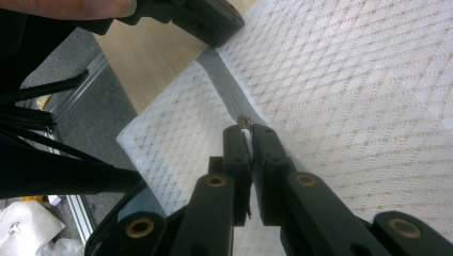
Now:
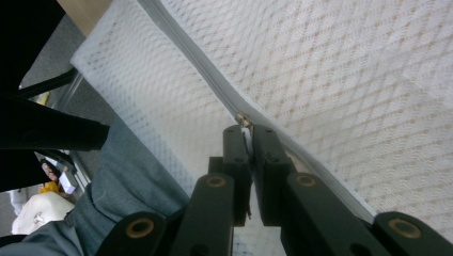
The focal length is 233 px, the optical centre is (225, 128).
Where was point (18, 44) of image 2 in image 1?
[29, 43]
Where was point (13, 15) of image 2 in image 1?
[30, 15]
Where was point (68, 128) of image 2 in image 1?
[80, 174]
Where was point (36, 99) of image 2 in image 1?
[36, 100]
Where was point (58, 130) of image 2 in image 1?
[68, 178]
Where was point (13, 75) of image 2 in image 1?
[17, 73]
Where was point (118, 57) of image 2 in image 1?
[178, 146]
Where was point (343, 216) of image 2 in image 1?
on the gripper
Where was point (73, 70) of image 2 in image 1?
[80, 76]
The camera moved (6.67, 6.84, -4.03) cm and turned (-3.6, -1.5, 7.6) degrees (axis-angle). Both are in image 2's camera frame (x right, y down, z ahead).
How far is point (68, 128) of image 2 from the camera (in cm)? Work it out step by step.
Match in image 1: (80, 174)
Lens distortion: small
Corrected for the turn = (80, 174) rotated by (3.6, 1.5, -7.6) degrees = (96, 176)
Disparity in y = 176 - 128 = 48 px
Pixels from centre = 176 - 128 = 48 px
Depth = (focal length * move down - pixels from centre * move ahead) / disparity = (233 * 6.84 - 48 * (-4.03)) / 48 = (1593.72 - (-193.44)) / 48 = 1787.16 / 48 = 37.2 cm
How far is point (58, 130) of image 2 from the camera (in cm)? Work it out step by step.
Match in image 1: (68, 178)
Lens distortion: small
Corrected for the turn = (68, 178) rotated by (3.6, 1.5, -7.6) degrees = (86, 181)
Disparity in y = 181 - 130 = 51 px
Pixels from centre = 181 - 128 = 53 px
Depth = (focal length * move down - pixels from centre * move ahead) / disparity = (233 * 6.84 - 53 * (-4.03)) / 51 = (1593.72 - (-213.59)) / 51 = 1807.31 / 51 = 35.4 cm
